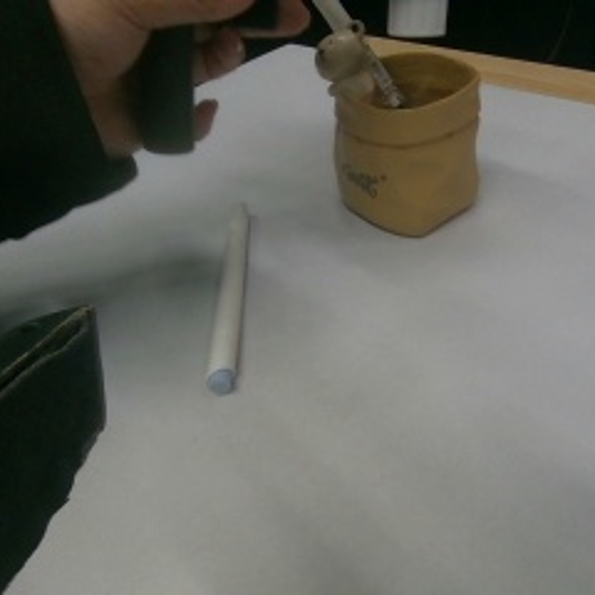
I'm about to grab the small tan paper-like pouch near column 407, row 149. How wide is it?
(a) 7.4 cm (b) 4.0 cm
(a)
